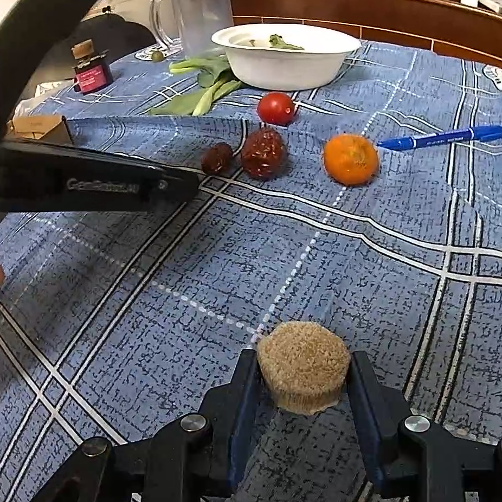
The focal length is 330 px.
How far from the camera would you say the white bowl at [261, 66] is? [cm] Approximately 26.2cm
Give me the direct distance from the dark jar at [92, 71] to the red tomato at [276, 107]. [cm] Approximately 37.6cm
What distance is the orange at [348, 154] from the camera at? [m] Approximately 0.181m
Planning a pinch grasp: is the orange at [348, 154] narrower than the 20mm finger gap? No
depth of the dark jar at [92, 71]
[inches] Approximately 14.6in
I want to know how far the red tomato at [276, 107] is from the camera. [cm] Approximately 23.9cm
